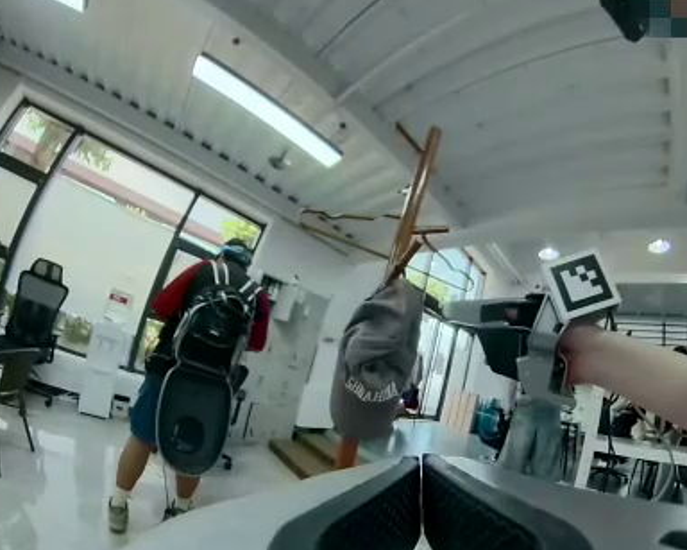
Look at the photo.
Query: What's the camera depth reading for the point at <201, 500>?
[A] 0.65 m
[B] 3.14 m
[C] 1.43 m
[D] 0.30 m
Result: C
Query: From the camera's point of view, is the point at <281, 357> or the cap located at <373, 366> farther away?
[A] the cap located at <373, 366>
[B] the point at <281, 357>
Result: B
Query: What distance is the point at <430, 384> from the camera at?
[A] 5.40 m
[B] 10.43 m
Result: A
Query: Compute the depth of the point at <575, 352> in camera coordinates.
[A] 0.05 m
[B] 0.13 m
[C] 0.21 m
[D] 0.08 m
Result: C
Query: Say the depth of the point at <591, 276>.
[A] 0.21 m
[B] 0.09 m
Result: A
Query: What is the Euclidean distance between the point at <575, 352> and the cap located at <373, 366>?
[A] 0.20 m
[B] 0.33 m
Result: B
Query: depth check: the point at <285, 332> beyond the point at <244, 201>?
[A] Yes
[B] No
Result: B
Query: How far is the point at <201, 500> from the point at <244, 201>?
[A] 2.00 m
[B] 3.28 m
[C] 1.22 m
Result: B
